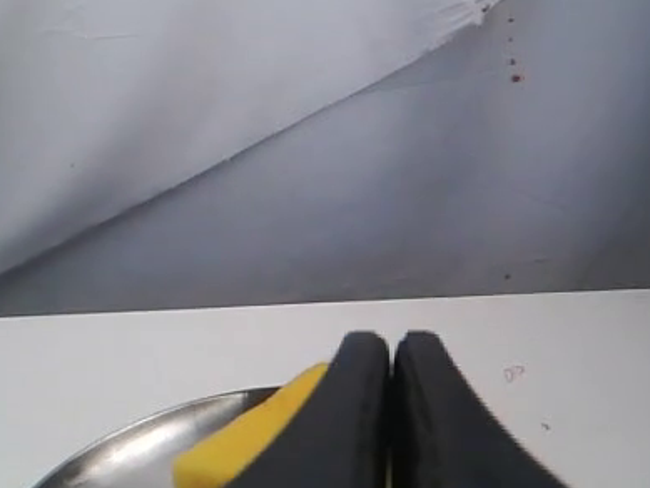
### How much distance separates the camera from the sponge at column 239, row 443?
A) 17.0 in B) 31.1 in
A

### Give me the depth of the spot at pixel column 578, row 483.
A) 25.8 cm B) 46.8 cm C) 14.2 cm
B

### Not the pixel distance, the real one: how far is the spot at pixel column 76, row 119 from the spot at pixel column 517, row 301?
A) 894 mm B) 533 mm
B

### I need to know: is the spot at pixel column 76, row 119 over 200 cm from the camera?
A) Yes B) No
B

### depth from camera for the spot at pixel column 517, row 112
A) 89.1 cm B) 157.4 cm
A

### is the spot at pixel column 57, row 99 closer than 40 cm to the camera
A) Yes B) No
B

